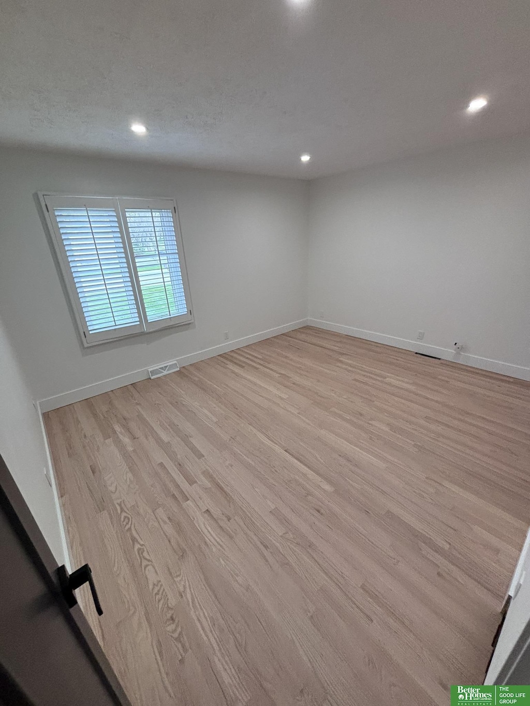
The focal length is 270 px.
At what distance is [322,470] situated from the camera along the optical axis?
198cm

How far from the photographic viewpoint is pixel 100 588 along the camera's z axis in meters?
1.34

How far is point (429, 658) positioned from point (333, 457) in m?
1.09

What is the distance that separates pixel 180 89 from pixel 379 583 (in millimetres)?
2829

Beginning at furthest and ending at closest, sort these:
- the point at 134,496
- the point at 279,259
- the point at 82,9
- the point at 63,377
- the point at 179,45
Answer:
the point at 279,259
the point at 63,377
the point at 134,496
the point at 179,45
the point at 82,9

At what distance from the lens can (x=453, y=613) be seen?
122 cm

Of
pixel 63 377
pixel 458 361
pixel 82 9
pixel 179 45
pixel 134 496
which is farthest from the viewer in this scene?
pixel 458 361

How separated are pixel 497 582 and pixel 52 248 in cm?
399

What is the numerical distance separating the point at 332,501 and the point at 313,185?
15.0 ft

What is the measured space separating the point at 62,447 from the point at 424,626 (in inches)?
106

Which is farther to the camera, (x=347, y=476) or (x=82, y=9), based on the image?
(x=347, y=476)

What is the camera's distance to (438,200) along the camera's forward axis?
3209 mm

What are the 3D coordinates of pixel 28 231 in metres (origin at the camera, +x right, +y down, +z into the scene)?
(-2.13, -1.09, 2.45)

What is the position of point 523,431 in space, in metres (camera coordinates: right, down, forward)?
(2.17, 0.66, 2.28)

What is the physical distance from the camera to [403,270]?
3715mm

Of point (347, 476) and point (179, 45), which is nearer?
point (179, 45)

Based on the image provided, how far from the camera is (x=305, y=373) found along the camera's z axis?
11.2ft

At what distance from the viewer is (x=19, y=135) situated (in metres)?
2.02

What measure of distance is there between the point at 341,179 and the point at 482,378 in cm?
329

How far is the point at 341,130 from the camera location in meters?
2.28

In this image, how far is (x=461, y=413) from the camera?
2.53 metres

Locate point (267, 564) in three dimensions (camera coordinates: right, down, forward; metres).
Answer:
(0.01, 1.11, 1.43)

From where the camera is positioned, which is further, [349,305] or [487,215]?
[349,305]
